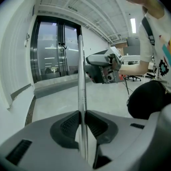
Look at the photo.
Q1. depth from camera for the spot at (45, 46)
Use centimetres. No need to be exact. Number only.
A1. 112

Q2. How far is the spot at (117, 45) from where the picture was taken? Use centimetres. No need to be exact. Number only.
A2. 340

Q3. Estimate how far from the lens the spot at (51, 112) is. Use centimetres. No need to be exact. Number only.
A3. 52

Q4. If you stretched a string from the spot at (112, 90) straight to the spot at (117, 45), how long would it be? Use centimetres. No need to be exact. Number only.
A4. 499

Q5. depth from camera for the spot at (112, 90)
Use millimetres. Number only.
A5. 1026

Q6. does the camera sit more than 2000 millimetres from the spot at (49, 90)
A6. no

